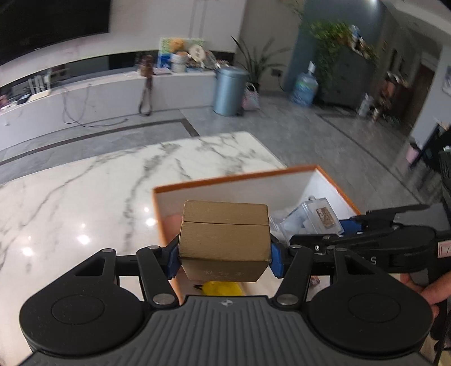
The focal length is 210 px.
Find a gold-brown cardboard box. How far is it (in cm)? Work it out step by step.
Location: (224, 235)
Edges: (179, 242), (270, 242)
Apparent size = 270 - 179 = 91 px
Physical size ≈ 5.6 cm
Depth = focal length · physical size / apparent size = 210 · 5.6 / 91 = 12.9 cm
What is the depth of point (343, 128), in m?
2.131
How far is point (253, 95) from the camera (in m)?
1.809
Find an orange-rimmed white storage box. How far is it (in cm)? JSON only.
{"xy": [237, 180], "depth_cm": 31.2}
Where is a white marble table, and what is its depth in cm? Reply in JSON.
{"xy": [70, 203], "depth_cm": 34.8}
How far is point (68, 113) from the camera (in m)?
1.178
